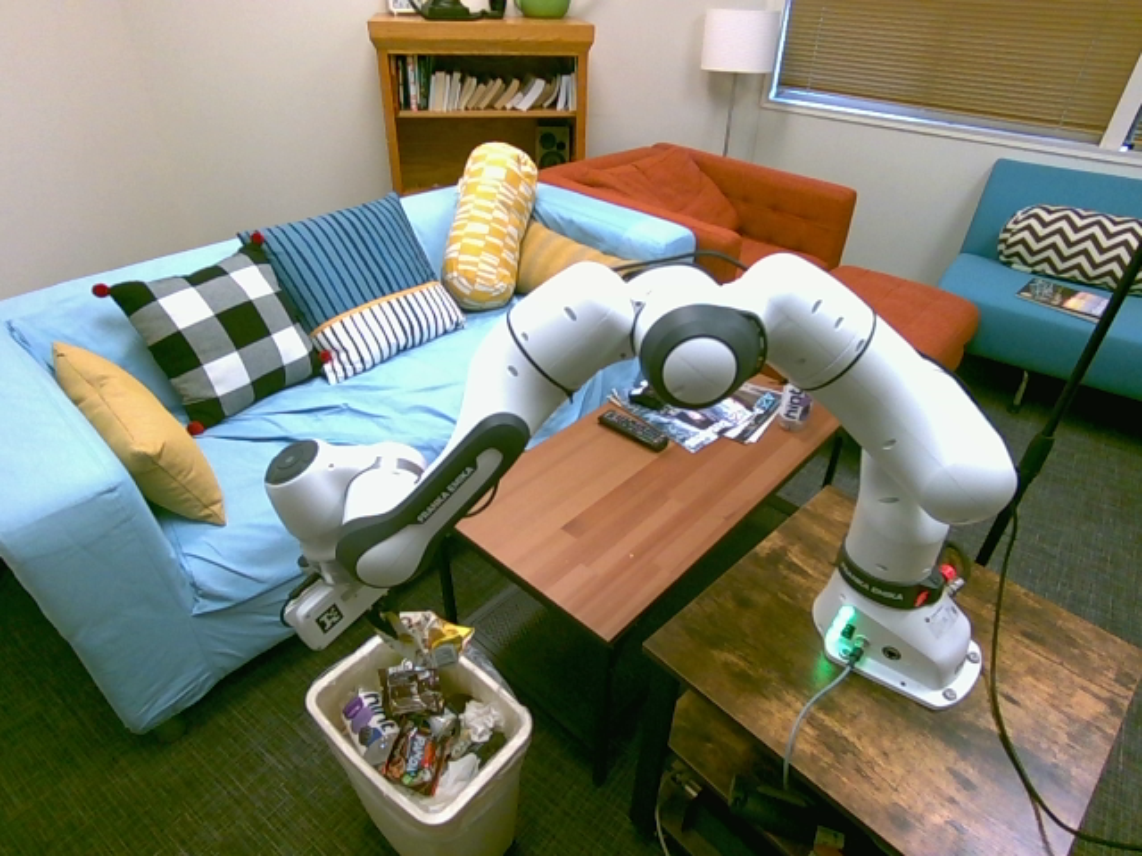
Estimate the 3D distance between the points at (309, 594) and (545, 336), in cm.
45.2
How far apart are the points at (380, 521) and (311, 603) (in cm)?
21.3
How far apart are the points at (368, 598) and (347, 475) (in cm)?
21.2
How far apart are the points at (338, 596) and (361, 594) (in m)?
0.034
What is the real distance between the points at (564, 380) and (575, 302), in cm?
8.2
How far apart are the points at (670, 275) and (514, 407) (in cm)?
21.6
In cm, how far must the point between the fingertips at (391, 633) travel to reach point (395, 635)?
1.3
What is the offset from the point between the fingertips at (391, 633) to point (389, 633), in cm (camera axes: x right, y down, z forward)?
0.3, -0.6, -2.0
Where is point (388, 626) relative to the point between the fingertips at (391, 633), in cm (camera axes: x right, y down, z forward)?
0.2, -1.8, -2.7
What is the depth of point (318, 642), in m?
0.894
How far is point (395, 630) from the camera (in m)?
1.004
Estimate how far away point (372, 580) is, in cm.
75.7
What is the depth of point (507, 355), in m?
0.723
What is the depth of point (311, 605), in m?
0.867
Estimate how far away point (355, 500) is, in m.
0.782
